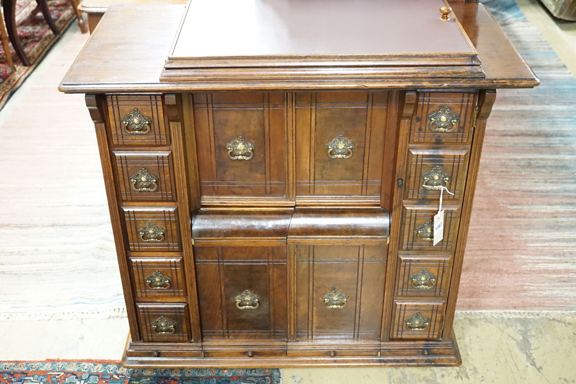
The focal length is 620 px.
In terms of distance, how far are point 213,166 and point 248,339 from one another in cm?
67

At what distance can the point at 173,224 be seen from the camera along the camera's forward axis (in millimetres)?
1886

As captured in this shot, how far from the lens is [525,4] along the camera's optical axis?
492cm

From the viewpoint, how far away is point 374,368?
2162 millimetres

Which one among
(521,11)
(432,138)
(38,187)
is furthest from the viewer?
(521,11)

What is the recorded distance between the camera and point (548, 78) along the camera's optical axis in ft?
12.9

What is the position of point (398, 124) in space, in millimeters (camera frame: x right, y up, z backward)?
(314, 192, -1760)

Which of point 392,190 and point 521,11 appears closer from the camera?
point 392,190

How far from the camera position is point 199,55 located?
1642 millimetres

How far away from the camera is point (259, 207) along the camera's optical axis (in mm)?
1938

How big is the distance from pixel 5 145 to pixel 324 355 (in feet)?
7.26

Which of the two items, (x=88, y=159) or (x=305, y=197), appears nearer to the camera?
(x=305, y=197)

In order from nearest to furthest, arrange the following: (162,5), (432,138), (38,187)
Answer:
(432,138)
(162,5)
(38,187)

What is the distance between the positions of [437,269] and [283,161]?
0.61m

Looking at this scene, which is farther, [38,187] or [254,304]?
[38,187]

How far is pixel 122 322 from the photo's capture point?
2373mm

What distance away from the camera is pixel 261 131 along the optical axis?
5.92 ft

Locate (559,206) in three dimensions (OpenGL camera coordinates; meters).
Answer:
(1.30, -0.07, -2.96)

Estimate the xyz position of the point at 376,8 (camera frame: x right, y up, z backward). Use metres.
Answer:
(0.27, 0.56, -1.89)

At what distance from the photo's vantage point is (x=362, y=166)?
1.87m

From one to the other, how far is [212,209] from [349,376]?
2.50 ft

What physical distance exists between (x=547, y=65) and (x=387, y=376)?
279 cm

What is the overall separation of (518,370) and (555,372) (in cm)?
13
